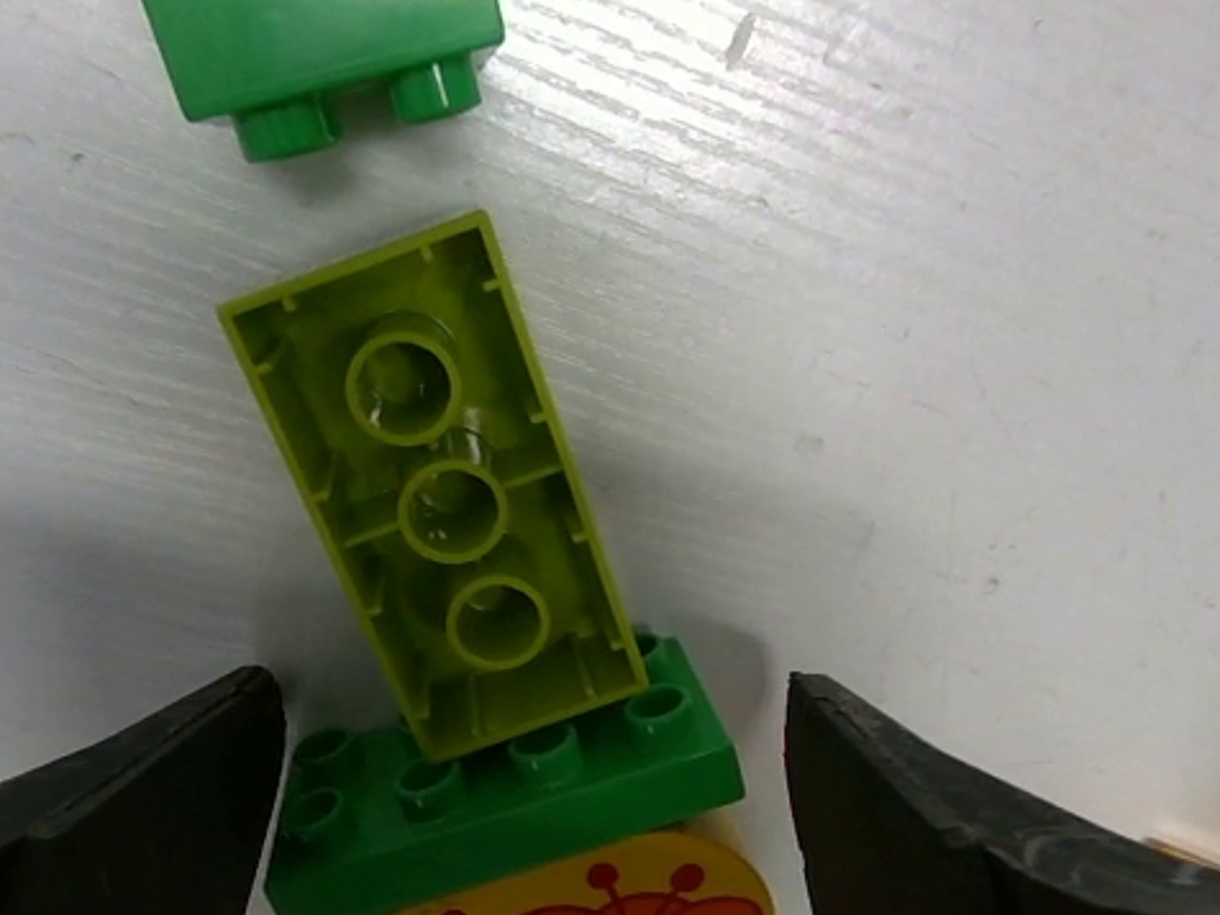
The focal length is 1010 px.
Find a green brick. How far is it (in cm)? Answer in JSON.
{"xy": [388, 365], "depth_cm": 11.9}
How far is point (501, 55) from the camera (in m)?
0.123
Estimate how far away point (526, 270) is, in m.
0.134
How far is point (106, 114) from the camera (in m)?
0.120
